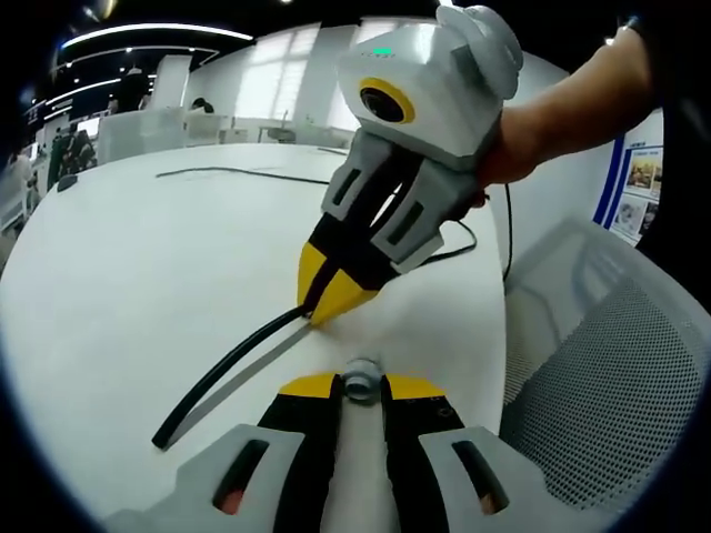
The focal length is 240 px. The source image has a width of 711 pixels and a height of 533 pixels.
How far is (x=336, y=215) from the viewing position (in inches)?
5.82

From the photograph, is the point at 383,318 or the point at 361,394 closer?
the point at 361,394

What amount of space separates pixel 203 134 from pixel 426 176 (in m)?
3.136

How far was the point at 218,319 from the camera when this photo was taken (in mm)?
136

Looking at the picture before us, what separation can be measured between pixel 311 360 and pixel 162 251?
0.184 m

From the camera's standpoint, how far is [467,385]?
0.139 meters

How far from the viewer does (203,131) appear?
201.6cm

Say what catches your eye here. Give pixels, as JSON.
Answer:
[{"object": "small grey-white cable gland", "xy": [359, 380]}]

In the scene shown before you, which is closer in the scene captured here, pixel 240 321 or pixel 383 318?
pixel 240 321

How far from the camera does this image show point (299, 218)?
1.014 feet

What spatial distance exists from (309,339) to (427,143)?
0.134 meters

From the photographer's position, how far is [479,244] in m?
0.431

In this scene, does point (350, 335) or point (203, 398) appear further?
point (350, 335)

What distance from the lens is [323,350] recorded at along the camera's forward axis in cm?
14.2

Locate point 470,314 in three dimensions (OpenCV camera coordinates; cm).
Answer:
(11.2, 4.7, 21.6)

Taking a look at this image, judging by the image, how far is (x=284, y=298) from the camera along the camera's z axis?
0.173 meters

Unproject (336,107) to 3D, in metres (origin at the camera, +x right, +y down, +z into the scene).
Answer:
(-0.306, -2.131, 2.564)

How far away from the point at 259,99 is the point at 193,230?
14.485 feet
